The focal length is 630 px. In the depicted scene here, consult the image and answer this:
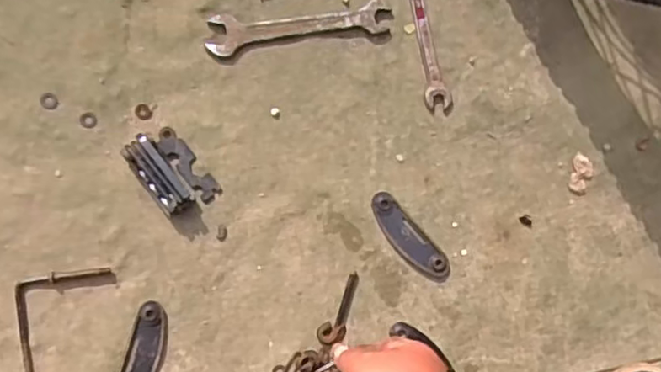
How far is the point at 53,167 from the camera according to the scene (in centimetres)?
47.9

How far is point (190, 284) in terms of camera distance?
49.4 cm

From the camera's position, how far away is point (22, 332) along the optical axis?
0.47 metres

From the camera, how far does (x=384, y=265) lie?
0.52 meters

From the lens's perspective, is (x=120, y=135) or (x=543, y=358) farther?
(x=543, y=358)

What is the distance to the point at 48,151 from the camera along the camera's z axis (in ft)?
1.57

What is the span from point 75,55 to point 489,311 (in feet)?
1.29

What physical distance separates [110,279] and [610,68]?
1.513 ft

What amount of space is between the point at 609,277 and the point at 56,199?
0.47 metres

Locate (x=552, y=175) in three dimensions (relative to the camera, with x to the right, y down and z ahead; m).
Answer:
(0.192, -0.009, 0.555)

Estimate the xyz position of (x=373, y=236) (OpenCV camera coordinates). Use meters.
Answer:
(0.035, 0.041, 0.521)

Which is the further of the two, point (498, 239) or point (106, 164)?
point (498, 239)

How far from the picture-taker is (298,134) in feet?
1.67

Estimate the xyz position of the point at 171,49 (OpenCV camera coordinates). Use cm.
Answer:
(-12.5, -10.8, 49.6)

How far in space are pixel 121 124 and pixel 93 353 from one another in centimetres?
17.7

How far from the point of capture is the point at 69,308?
47.6cm

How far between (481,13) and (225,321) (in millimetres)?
333

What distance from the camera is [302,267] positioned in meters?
0.51

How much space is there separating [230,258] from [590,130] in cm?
32.8

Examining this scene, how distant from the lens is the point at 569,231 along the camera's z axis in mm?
560
